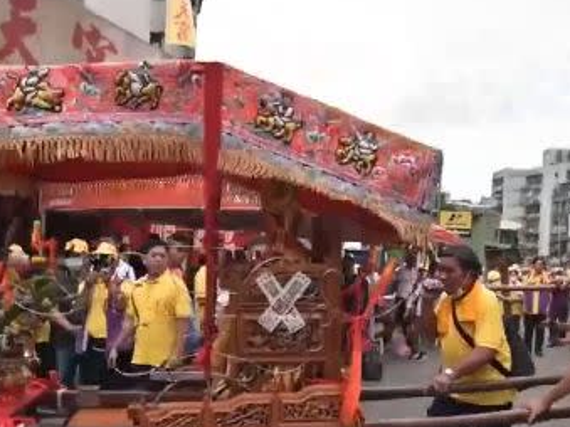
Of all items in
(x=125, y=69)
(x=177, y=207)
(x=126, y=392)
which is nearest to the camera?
(x=125, y=69)

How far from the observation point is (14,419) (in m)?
4.43

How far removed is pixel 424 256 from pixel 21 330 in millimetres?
2116

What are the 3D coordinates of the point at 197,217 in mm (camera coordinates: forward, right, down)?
(10821, -975, 51)

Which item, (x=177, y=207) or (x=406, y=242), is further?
(x=177, y=207)

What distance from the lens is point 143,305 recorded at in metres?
8.25

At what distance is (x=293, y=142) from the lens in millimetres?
4443

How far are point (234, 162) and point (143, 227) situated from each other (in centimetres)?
687

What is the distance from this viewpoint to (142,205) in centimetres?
708

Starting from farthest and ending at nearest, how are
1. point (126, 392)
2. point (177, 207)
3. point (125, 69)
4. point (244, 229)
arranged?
point (244, 229) → point (177, 207) → point (126, 392) → point (125, 69)

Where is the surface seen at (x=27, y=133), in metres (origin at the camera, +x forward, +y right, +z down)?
(4.40, -1.16, -0.36)

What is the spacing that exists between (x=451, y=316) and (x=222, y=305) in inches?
60.2

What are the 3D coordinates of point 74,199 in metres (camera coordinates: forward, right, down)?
(6.44, -1.39, -0.09)

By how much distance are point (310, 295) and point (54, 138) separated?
4.52ft

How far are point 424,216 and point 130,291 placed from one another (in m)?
4.59

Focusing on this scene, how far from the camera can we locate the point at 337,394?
4.23m

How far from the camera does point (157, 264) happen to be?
8.44 meters

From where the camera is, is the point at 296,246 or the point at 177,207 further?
the point at 177,207

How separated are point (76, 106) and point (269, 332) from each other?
4.48ft

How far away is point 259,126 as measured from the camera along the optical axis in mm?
4372

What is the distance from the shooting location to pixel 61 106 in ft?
14.5

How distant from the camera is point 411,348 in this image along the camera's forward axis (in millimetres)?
15551

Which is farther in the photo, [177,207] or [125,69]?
[177,207]
